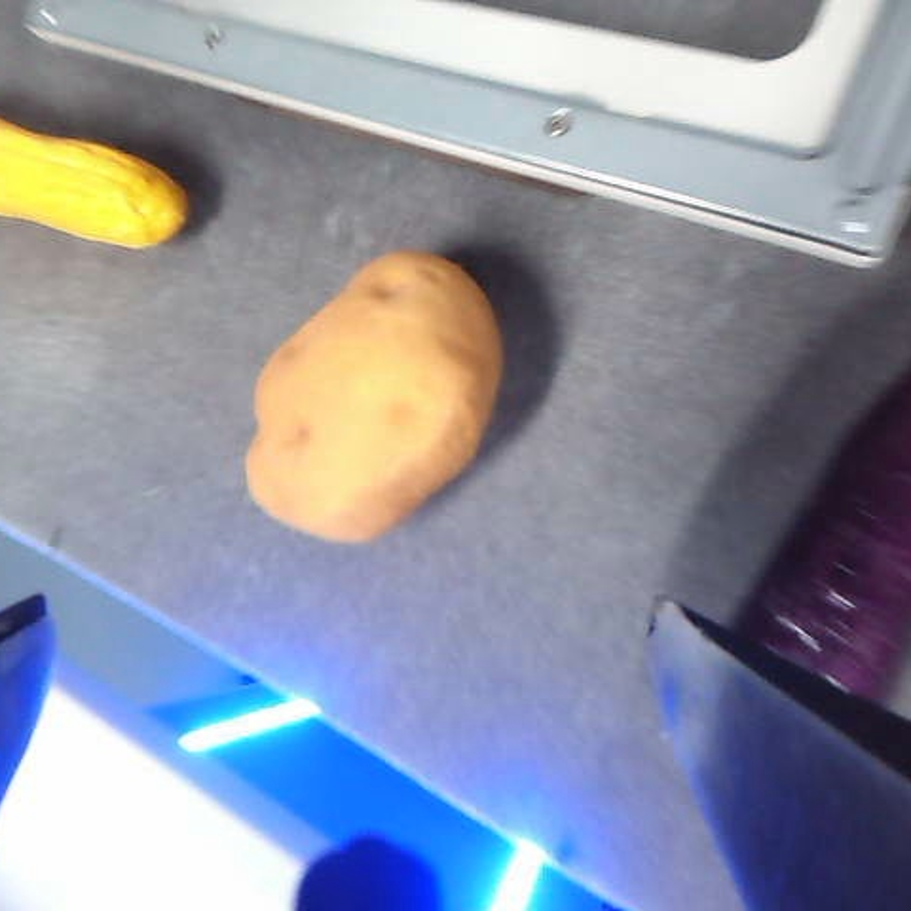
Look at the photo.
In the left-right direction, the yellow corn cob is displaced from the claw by 4 in to the left.
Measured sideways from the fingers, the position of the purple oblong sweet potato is 5 in to the right.
